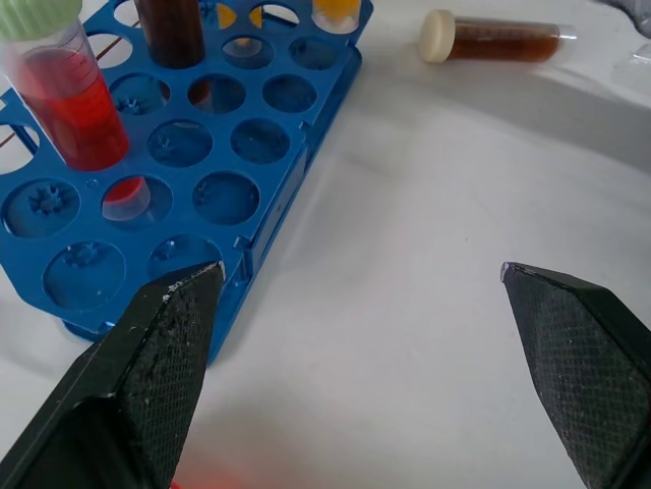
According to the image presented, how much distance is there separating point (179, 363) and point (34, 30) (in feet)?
0.362

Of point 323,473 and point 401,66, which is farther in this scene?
point 401,66

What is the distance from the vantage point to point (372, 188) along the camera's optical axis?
23.5cm

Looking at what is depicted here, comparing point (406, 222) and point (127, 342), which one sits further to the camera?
point (406, 222)

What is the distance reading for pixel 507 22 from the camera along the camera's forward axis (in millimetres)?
286

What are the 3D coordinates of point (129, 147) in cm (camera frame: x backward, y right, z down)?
(-17.0, -8.3, -4.2)

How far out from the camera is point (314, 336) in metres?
0.191

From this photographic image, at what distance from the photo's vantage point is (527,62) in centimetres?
30.8

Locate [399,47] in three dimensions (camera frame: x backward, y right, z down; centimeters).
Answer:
(-29.4, 5.4, -14.7)

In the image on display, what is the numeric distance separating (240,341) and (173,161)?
0.285ft

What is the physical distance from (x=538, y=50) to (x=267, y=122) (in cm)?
23.2

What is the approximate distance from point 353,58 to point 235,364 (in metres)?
0.209

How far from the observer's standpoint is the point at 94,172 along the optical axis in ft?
0.529

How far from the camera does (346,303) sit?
20.0 cm

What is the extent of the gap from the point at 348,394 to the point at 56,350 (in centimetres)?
12.8

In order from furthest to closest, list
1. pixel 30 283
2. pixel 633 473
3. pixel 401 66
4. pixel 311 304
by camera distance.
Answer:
pixel 401 66 > pixel 311 304 > pixel 30 283 > pixel 633 473

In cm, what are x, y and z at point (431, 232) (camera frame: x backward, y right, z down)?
(-22.6, 6.0, -0.8)

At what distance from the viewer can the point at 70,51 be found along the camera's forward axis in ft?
0.411

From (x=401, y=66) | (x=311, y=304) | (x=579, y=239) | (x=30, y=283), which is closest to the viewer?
(x=30, y=283)

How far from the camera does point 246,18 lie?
0.220 metres

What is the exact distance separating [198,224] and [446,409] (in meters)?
0.136

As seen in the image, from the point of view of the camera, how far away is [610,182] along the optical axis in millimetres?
264

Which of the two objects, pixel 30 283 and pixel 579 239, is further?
pixel 579 239
